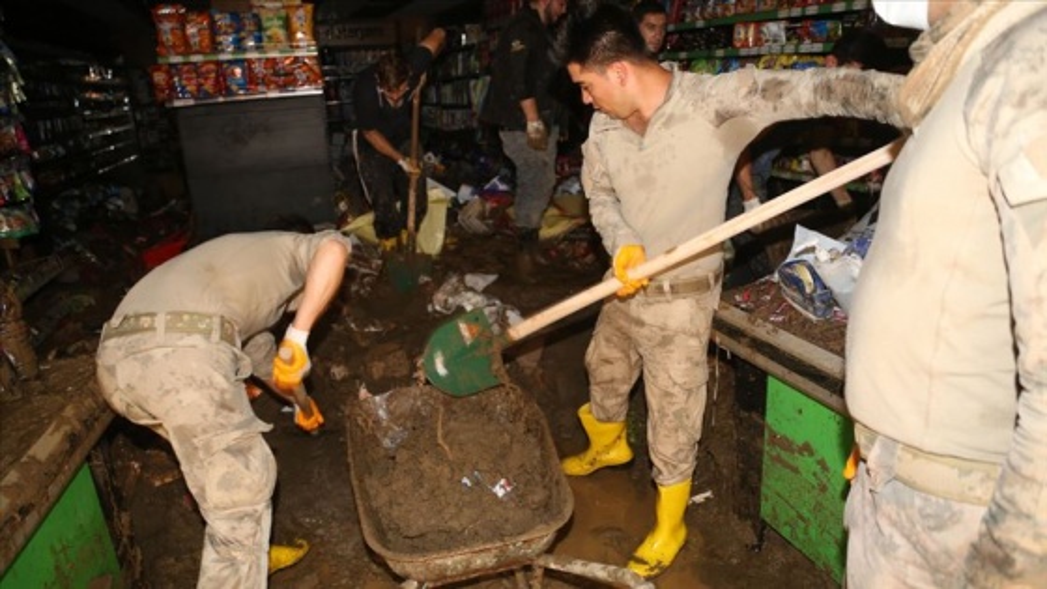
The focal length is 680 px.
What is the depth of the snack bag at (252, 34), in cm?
623.0
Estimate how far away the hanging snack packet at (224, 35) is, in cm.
618.4
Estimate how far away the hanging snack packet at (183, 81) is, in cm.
625.4
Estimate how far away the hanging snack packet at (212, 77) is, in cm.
630.5
